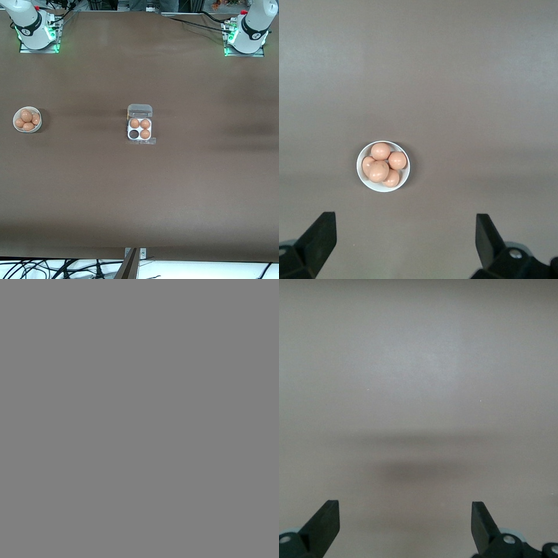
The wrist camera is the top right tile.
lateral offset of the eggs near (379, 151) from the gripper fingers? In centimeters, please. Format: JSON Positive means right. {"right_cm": -8.1}
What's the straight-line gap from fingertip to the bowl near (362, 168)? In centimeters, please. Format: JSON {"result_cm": 40.4}
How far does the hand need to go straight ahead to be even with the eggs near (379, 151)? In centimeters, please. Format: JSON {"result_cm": 35.9}
